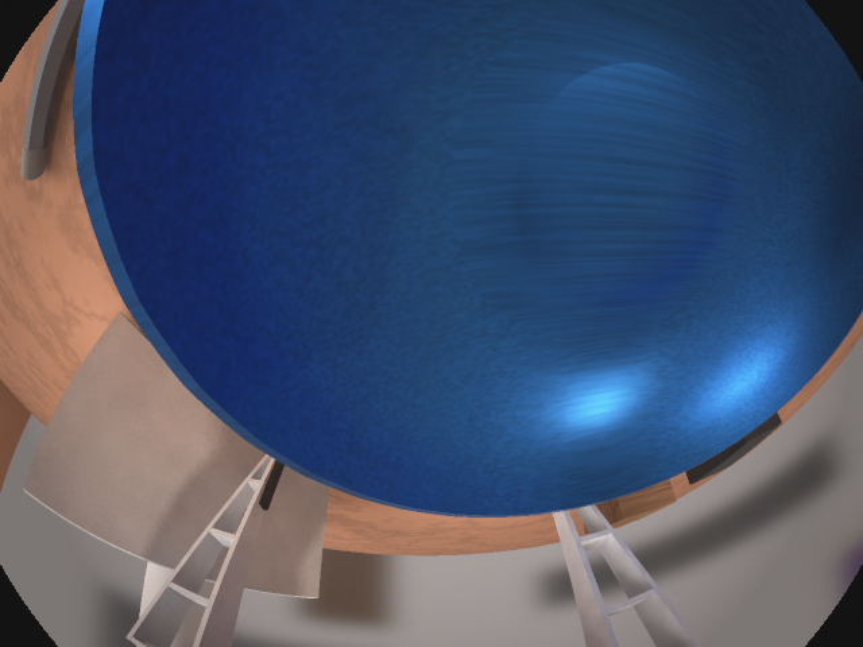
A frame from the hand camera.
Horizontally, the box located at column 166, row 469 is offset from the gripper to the left.
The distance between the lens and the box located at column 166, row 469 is 2.9 in.
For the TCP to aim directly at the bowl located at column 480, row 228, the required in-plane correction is 0.8 in right and 3.4 in up.
